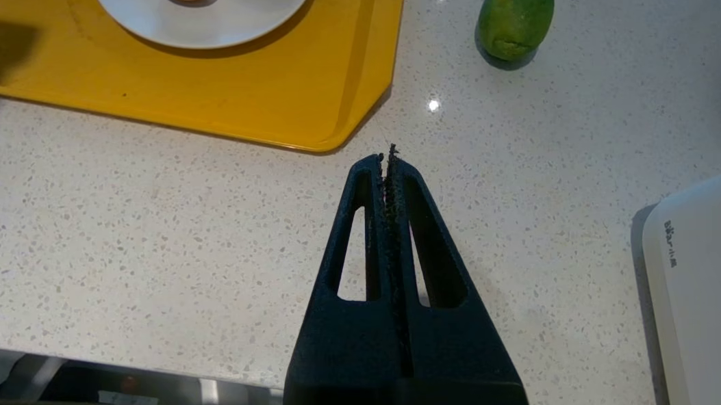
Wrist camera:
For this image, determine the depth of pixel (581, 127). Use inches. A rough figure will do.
13
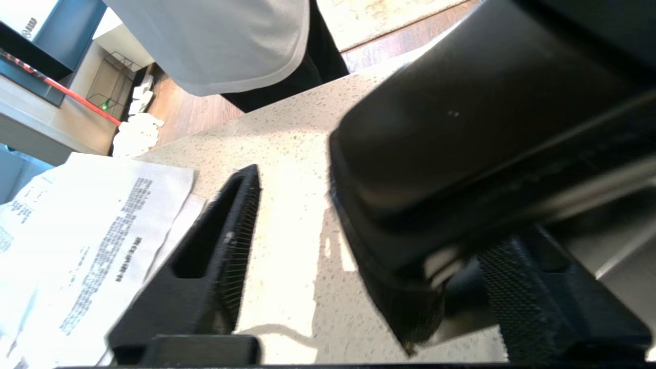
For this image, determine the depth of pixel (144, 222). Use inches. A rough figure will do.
14
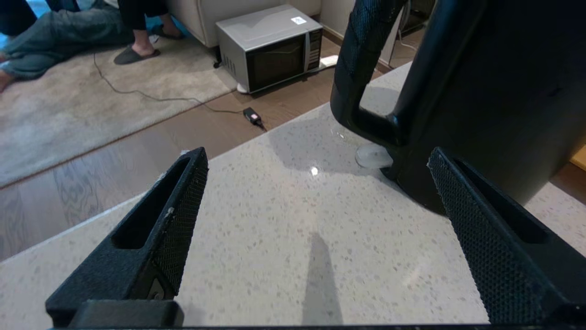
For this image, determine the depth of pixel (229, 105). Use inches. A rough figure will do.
64
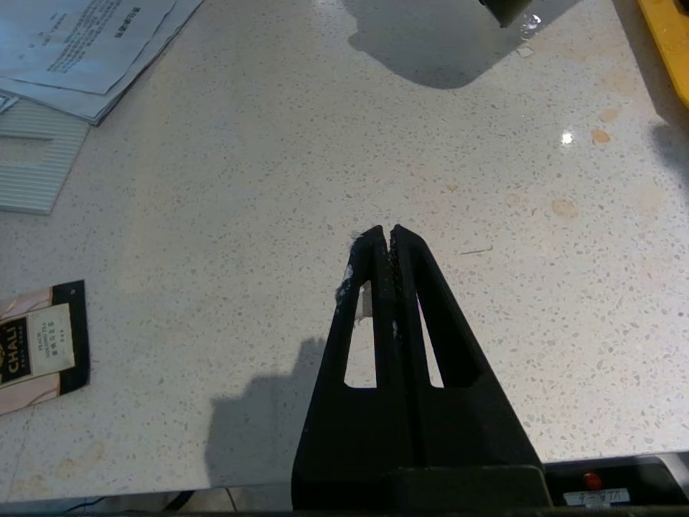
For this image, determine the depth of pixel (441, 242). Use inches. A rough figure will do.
14
